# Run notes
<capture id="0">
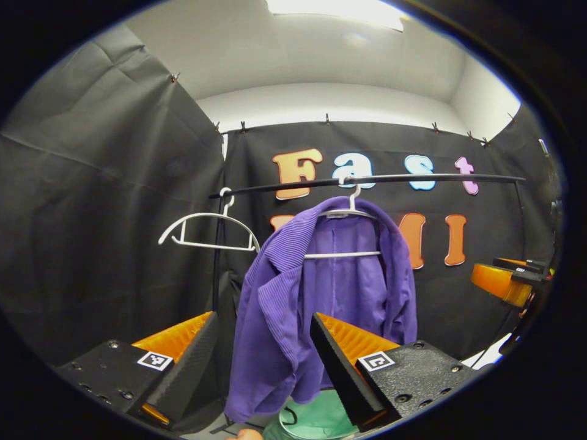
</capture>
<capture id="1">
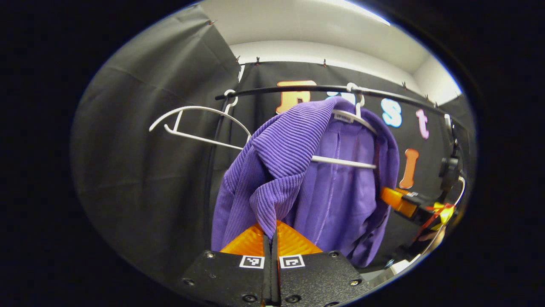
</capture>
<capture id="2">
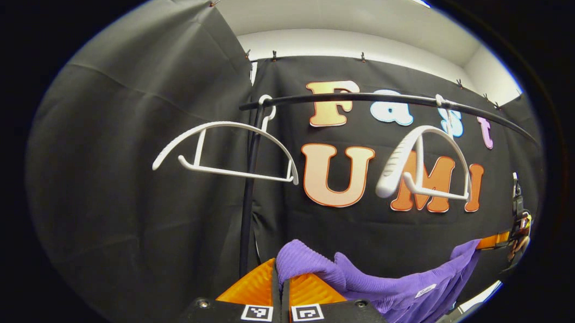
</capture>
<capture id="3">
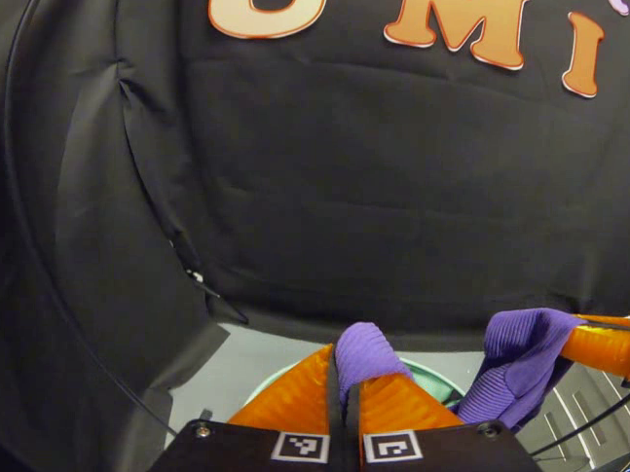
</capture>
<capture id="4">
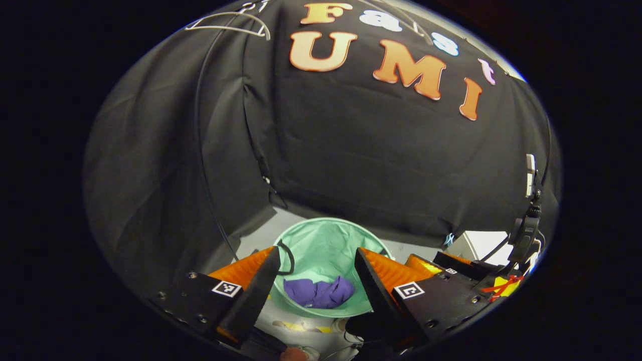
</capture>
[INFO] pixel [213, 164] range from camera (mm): 665
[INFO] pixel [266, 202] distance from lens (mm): 1114
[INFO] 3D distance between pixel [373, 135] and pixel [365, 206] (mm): 490
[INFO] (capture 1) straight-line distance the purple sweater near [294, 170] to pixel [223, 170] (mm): 848
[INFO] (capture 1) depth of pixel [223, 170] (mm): 879
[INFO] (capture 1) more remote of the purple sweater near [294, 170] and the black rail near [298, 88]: black rail
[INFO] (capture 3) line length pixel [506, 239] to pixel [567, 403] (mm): 549
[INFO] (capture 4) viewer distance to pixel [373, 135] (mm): 701
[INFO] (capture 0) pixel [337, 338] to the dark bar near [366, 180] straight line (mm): 388
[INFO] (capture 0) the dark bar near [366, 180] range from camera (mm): 414
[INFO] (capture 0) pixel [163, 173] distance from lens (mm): 592
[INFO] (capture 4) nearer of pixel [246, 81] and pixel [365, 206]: pixel [246, 81]
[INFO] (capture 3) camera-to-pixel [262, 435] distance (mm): 75
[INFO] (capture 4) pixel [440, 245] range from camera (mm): 882
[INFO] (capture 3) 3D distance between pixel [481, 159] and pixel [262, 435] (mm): 744
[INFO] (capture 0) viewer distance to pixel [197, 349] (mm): 80
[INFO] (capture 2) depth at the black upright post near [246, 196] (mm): 325
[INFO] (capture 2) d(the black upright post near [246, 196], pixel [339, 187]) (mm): 547
